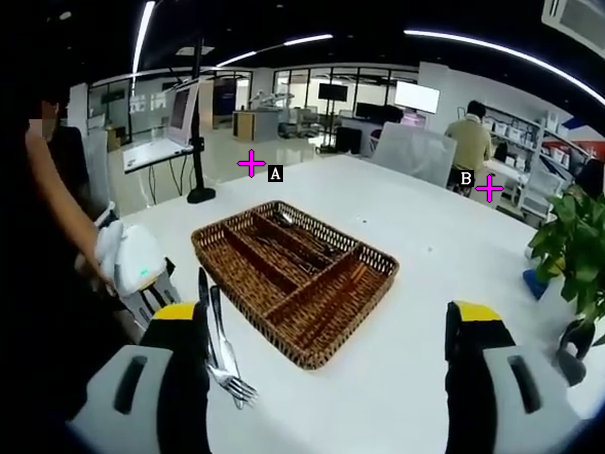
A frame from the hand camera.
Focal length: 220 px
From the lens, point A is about 140.4 inches away.
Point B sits 74.8 inches from the camera.
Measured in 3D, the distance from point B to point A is 143.1 inches.
